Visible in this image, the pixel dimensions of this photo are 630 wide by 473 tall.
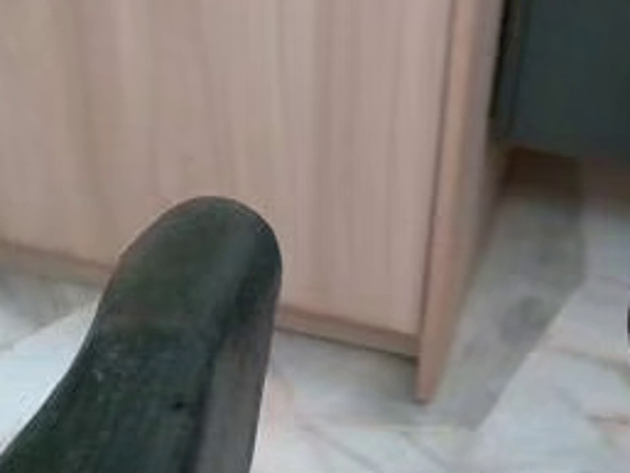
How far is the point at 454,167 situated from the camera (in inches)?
31.64

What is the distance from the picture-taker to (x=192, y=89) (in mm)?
839

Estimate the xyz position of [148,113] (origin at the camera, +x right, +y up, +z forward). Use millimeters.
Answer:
(-147, 107, 871)

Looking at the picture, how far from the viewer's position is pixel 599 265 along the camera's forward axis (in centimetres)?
114.1

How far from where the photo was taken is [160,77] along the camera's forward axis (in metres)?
0.843

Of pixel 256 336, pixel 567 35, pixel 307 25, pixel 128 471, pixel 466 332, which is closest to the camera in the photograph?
pixel 128 471

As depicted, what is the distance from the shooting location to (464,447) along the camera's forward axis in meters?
0.931

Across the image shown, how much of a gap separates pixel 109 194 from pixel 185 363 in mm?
892

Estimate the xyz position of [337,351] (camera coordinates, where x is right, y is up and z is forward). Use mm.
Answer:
(21, -121, 1026)

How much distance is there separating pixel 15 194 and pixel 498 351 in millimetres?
516

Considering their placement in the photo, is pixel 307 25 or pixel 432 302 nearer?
pixel 307 25

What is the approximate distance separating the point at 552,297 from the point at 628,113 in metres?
0.271

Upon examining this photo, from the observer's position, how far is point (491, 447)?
0.931 meters

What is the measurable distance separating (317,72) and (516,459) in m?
0.412

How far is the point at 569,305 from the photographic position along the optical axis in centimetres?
108.8

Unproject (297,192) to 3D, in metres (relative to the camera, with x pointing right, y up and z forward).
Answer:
(-0.016, 0.038, 0.866)

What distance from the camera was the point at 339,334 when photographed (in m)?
0.973

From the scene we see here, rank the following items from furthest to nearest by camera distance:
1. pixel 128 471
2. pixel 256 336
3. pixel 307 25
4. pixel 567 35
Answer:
pixel 567 35 > pixel 307 25 > pixel 256 336 > pixel 128 471

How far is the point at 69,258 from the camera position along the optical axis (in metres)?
1.016

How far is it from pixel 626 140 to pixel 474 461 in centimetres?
33.6

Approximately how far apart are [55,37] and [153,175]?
14.7 centimetres

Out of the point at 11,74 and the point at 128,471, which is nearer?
the point at 128,471

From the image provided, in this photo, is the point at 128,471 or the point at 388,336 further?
the point at 388,336
